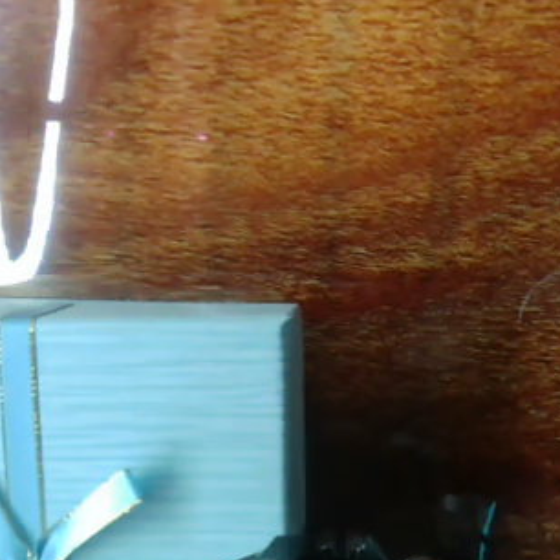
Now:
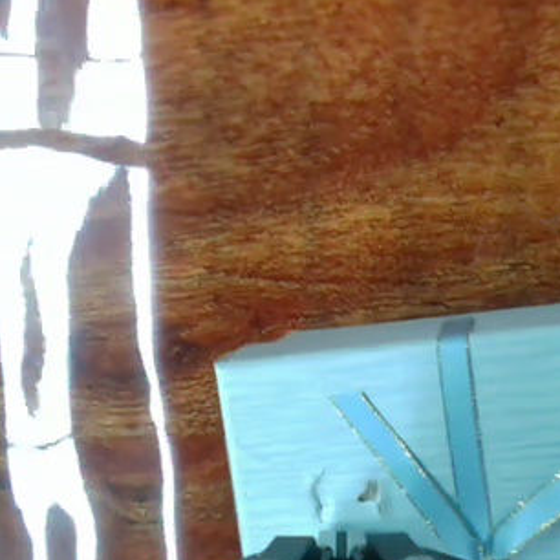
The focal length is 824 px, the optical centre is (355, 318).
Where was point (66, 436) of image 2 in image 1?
out of view
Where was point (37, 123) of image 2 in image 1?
out of view
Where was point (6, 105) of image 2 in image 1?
out of view
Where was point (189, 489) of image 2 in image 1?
out of view
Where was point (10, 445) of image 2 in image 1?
out of view
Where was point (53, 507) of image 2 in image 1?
out of view
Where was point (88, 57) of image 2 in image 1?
out of view
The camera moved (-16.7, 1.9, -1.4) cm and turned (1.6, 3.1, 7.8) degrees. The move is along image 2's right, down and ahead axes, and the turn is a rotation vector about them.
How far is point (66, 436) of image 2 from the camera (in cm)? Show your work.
Match in image 1: out of view, so can't triangulate
Estimated depth ≈ 36.8 cm
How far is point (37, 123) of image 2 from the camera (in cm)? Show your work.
Match in image 1: out of view, so can't triangulate
Estimated depth ≈ 34.9 cm
